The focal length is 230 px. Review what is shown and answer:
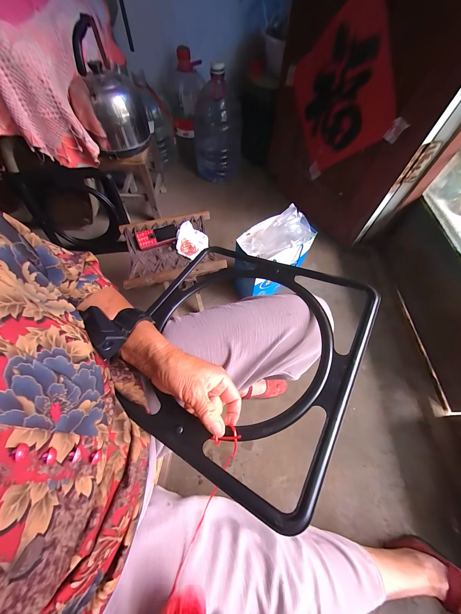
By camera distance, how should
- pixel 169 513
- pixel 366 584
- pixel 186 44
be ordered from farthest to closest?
pixel 186 44, pixel 366 584, pixel 169 513

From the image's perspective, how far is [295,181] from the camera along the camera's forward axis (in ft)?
4.66

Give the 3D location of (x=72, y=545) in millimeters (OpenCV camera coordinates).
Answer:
(-132, 200, 189)

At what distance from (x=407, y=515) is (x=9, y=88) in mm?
1575

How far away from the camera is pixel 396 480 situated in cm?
64.8

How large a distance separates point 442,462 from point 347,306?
1.834ft

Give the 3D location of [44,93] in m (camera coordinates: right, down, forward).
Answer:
(-0.520, -0.597, 0.634)

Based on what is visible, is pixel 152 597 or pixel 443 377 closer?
pixel 152 597

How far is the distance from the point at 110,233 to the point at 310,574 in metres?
1.24

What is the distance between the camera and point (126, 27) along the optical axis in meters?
0.97

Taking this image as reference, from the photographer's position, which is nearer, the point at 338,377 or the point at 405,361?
the point at 338,377

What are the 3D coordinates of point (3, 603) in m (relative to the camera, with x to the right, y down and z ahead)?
(-0.150, 0.196, 0.150)

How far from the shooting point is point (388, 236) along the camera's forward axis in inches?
36.23

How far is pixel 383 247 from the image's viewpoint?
3.076 feet

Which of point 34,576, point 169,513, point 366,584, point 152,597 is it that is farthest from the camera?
point 366,584

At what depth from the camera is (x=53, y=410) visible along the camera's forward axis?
0.644 ft

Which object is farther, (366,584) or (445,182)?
(445,182)

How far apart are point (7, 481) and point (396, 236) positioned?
1172 millimetres

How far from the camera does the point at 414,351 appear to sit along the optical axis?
811 millimetres

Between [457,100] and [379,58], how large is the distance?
264 mm

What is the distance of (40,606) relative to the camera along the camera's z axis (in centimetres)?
16.5

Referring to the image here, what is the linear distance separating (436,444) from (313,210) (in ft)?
3.32

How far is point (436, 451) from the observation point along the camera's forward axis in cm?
67.3
